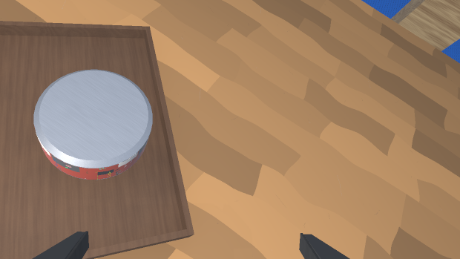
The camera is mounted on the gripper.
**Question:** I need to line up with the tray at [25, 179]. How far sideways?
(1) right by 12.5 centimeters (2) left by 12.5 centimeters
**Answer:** (2)

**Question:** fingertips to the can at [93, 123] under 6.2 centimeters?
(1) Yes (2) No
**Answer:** (2)

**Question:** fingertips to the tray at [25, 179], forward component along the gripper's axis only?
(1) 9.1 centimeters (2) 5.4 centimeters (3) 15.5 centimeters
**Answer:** (1)

